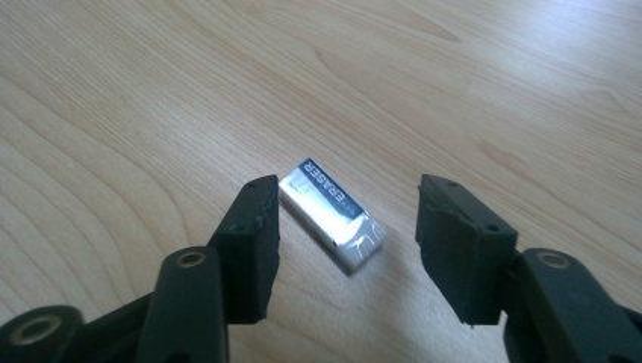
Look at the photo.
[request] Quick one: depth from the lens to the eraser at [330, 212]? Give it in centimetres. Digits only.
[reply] 12.1
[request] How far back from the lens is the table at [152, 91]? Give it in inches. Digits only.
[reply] 6.2
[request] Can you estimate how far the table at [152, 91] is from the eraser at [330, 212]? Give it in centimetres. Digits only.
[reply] 10.7
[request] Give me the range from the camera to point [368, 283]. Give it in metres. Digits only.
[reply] 0.122
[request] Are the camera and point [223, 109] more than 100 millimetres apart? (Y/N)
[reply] Y
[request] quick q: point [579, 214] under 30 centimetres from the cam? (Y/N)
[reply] Y
